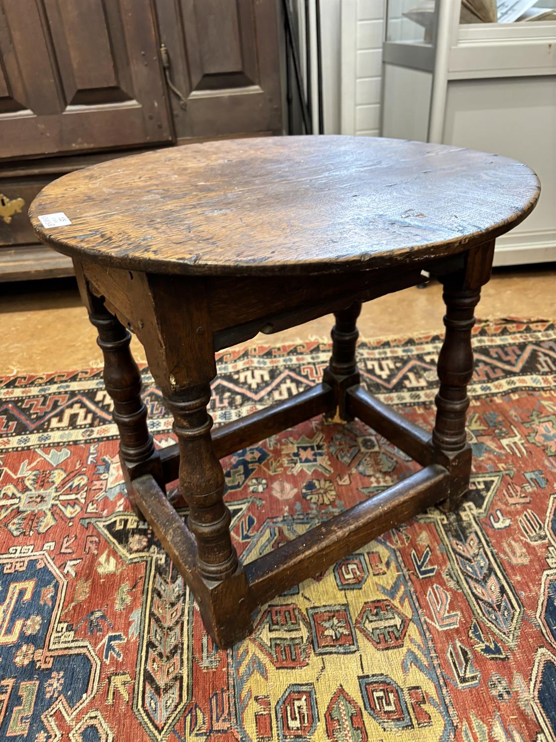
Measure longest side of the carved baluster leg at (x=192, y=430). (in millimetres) 450 mm
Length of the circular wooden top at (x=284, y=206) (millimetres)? 655 mm
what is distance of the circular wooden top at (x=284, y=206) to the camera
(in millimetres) 996 mm
